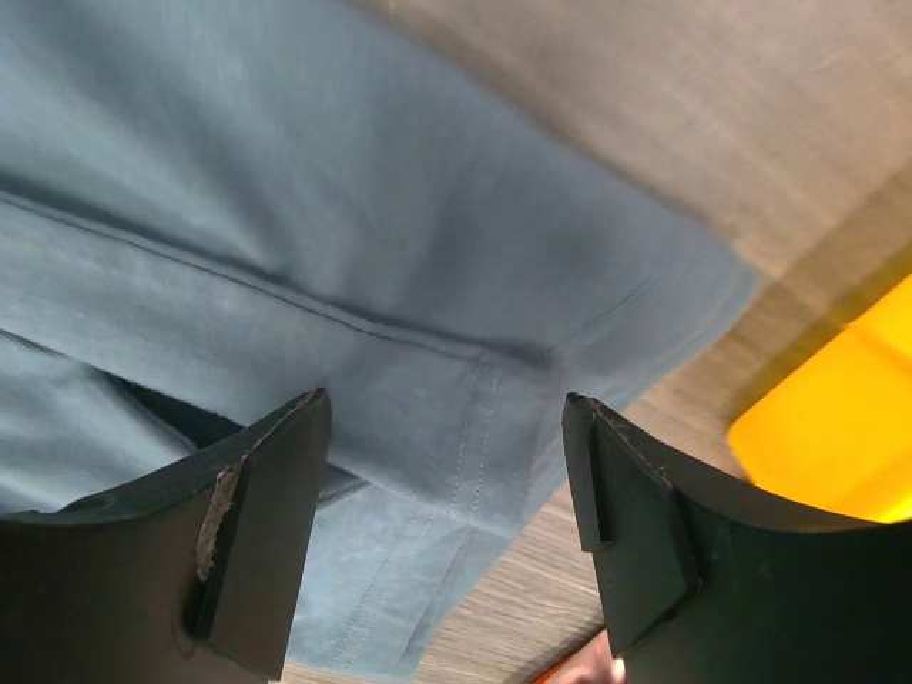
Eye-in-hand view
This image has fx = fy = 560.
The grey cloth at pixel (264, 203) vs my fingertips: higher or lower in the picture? higher
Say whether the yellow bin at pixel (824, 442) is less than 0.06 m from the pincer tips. no
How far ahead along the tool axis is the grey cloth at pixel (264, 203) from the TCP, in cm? around 2.7 cm
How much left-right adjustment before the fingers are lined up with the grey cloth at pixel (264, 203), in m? 0.043 m left
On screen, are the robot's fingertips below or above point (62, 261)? below
